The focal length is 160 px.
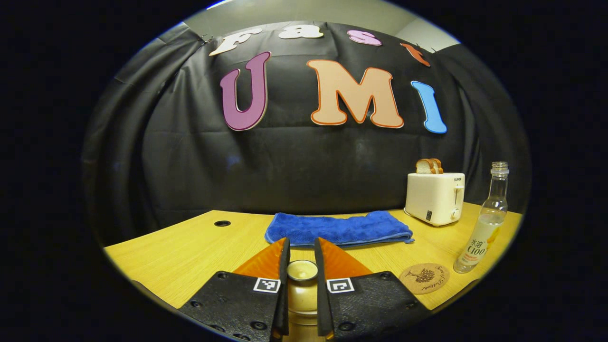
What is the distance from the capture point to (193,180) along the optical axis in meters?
0.49

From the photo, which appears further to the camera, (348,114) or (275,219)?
(348,114)

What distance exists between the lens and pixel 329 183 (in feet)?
1.59

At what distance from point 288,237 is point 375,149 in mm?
391

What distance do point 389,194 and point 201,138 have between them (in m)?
0.75

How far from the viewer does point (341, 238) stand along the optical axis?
26.0 cm

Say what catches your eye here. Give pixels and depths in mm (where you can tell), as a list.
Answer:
- folded blue cloth [337, 227]: 311 mm
- white toaster [434, 197]
- cream teacup lid [302, 271]: 98 mm
- round cork coaster [424, 278]

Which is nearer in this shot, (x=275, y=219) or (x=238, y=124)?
(x=275, y=219)

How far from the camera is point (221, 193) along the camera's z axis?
1.710 feet

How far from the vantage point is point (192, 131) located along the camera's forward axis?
47.9 cm

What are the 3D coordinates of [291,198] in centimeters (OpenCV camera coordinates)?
(-3.9, 9.5, 50.9)

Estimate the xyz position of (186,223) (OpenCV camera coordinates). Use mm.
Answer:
(-371, 178, 352)

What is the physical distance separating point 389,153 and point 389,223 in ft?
0.88

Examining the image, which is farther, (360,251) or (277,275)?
(360,251)

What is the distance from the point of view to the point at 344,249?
26.5 cm

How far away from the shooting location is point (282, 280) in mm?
76

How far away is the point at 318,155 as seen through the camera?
1.536ft

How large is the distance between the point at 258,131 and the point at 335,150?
0.26m
